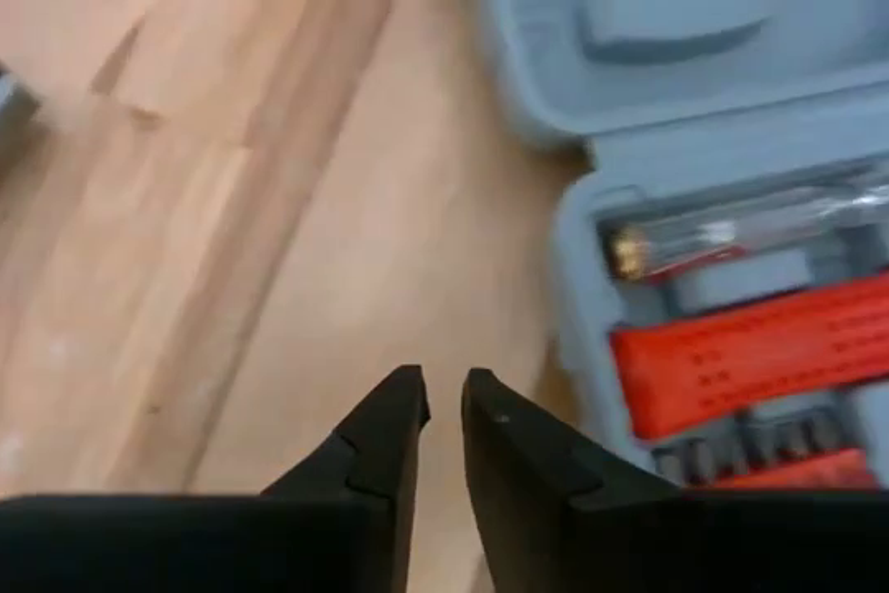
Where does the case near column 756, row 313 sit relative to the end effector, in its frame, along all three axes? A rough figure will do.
7 cm to the right / 1 cm up / 2 cm forward
